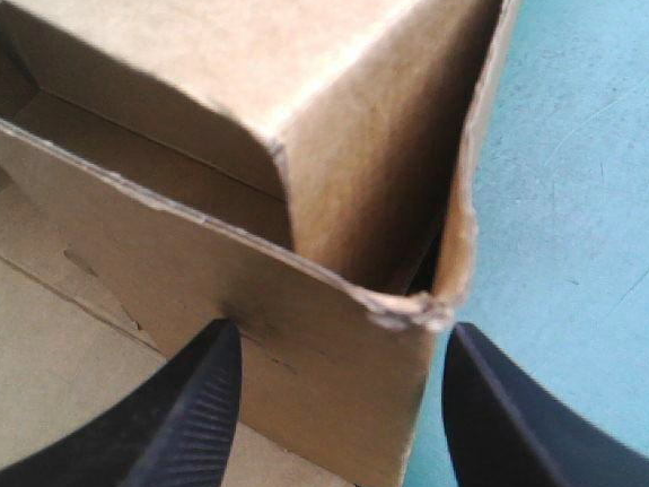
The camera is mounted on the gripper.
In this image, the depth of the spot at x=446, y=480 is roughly 9.3 in.
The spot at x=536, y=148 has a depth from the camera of 11.8 in.
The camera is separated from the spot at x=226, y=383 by 4.3 in.
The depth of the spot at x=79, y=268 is 11.6 in.
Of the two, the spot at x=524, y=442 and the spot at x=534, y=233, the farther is the spot at x=534, y=233.
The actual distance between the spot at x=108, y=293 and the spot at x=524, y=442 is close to 9.8 in.
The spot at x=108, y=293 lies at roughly 11.3 in from the camera.
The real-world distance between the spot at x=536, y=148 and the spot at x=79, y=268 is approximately 9.8 in.
